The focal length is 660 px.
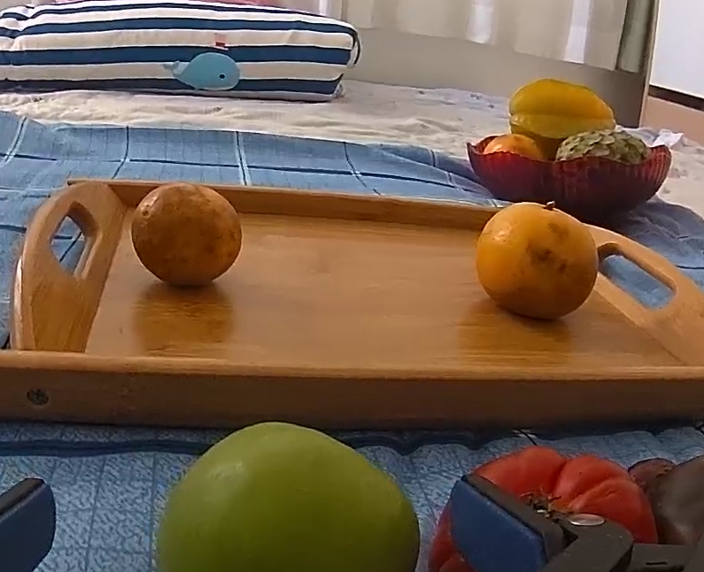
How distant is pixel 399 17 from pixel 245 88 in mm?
726

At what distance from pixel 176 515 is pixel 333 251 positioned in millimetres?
277

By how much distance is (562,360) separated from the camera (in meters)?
0.307

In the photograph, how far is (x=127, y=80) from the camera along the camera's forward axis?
42.25 inches

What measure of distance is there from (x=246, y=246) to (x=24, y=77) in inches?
35.76

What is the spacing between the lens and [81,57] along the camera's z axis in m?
1.048

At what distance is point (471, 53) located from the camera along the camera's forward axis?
1.716 metres

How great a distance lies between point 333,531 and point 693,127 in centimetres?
163.9

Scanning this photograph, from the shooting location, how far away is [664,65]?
1.550 meters

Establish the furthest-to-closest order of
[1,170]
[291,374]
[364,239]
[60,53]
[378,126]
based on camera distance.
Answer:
[60,53], [378,126], [1,170], [364,239], [291,374]

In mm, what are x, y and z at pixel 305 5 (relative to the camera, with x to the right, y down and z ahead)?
(-103, -725, 1603)

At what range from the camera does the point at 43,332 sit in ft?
0.741

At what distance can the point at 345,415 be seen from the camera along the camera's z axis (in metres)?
0.232

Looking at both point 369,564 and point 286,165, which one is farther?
point 286,165

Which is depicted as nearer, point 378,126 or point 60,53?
point 378,126

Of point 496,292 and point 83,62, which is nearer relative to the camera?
point 496,292

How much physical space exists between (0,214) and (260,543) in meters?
0.347

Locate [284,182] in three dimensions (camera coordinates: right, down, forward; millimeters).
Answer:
(-57, -89, 564)

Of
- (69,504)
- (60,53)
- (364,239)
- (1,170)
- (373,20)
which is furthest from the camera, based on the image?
(373,20)

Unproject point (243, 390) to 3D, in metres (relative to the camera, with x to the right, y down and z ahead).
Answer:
(-0.036, 0.035, 0.219)

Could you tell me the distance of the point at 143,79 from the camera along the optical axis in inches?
42.37

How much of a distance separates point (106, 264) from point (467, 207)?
0.266 m

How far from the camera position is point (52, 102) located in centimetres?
93.3
